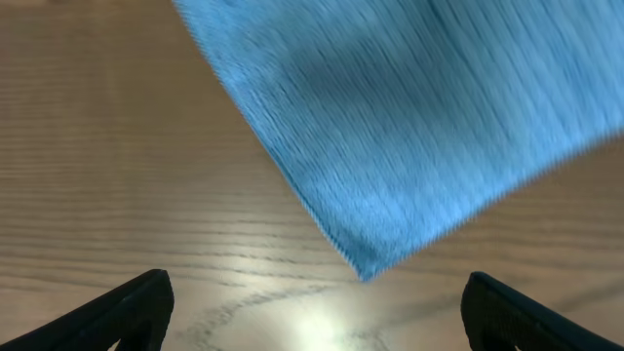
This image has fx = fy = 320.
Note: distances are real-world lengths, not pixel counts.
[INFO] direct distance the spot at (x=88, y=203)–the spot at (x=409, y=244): 20.3 centimeters
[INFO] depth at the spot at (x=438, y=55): 17.8 centimeters
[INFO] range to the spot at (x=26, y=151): 19.7 centimeters
